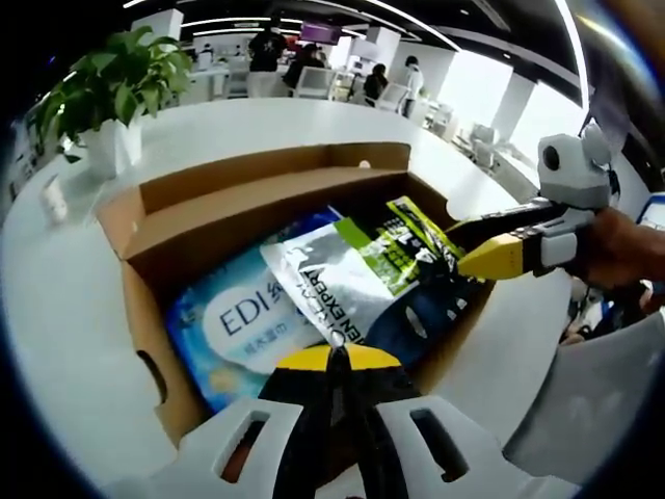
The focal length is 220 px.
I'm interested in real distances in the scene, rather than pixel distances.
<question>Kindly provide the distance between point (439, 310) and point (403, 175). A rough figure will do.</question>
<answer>16 cm.</answer>
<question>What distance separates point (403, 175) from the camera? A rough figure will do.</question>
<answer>24 cm.</answer>
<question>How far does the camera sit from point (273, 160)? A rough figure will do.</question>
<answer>29 cm.</answer>
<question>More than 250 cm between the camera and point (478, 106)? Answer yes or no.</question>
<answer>Yes.</answer>
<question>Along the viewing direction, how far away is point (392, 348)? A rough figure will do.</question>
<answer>13 cm.</answer>
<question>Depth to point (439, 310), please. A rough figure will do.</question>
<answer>15 cm.</answer>
